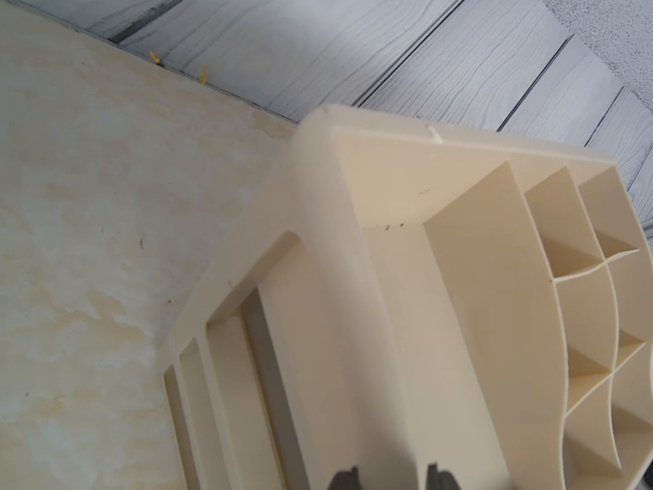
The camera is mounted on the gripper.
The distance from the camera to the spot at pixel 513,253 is 15.6 cm.
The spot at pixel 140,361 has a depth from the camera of 31.2 cm.
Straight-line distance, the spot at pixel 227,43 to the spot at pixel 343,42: 11.7 cm.
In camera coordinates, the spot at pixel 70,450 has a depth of 27.5 cm.
